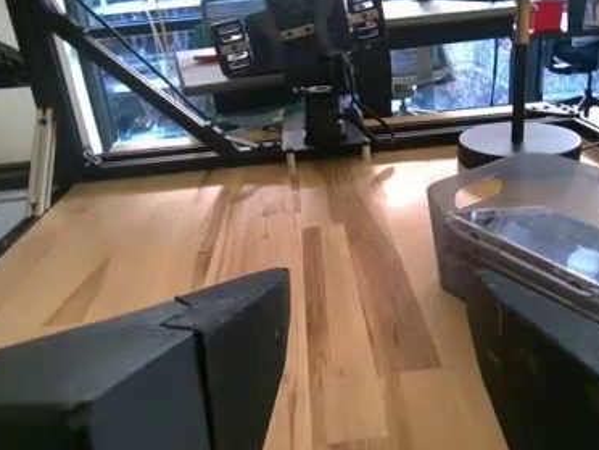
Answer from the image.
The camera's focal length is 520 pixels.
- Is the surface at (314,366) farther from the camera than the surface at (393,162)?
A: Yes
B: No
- B
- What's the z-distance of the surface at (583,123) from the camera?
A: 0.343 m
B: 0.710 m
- B
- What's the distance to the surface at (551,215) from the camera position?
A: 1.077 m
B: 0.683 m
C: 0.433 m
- C
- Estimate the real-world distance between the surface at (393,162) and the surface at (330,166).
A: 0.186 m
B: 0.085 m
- B
